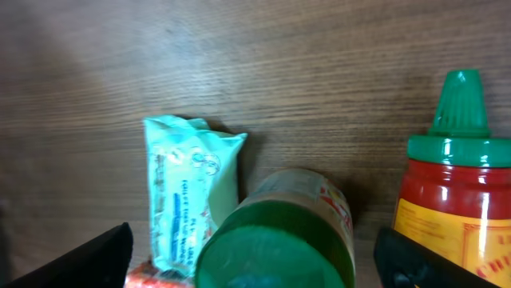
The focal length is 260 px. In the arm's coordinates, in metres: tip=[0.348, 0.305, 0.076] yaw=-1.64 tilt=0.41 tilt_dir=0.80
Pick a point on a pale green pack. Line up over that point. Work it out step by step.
Pale green pack: at (192, 152)
Where the gripper would land: (256, 232)
Error right in the picture: about -0.060 m
Error up in the picture: about 0.017 m
Picture right, in the arm's axes = (cos(yaw), sin(yaw)) = (cos(-1.64), sin(-1.64)) = (-0.069, -0.998)
Picture up, in the arm's axes = (-sin(yaw), cos(yaw)) = (0.998, -0.069)
Move = error right * picture right + error up * picture up = -0.060 * (-0.069, -0.998) + 0.017 * (0.998, -0.069) = (0.021, 0.059) m
Goal = tip + move = (0.348, 0.305) + (0.021, 0.059) = (0.369, 0.364) m
Distance to move = sqrt(0.021^2 + 0.059^2) = 0.063 m
Lined up to begin with (within 0.02 m)? 0.063 >= 0.02, so no
